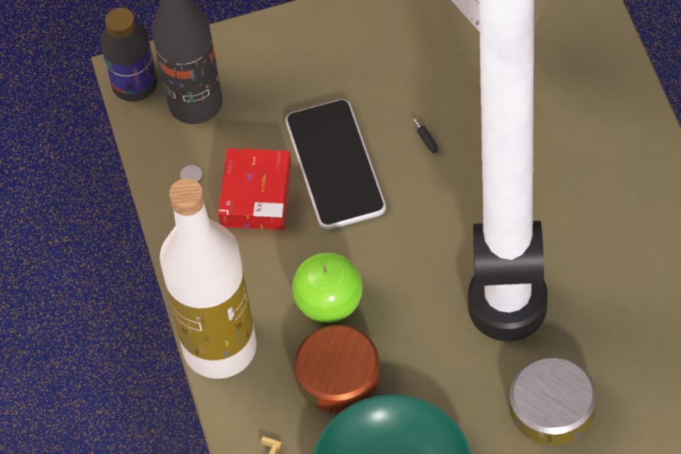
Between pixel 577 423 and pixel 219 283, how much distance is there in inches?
14.96

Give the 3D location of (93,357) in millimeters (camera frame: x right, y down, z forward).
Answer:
(-352, 186, 3322)

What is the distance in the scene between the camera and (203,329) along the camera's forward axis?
7.435 feet

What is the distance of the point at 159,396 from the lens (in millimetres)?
3284

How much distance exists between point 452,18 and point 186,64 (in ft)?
1.071

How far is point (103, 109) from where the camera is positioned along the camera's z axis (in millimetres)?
3536

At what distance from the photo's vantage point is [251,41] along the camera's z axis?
2.566 m

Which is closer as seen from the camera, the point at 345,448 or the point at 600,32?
the point at 345,448

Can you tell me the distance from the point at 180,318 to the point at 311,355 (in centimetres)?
14.5

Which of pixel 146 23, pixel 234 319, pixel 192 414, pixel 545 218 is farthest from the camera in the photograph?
pixel 146 23

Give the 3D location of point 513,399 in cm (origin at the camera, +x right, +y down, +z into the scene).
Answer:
(17.1, 17.0, 228.9)

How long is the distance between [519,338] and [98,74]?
56.6 centimetres

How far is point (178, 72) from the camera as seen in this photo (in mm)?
2431

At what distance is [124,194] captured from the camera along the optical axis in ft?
11.342

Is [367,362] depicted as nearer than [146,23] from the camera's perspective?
Yes

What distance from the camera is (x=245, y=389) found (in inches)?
92.49

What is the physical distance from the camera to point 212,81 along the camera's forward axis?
247.0cm
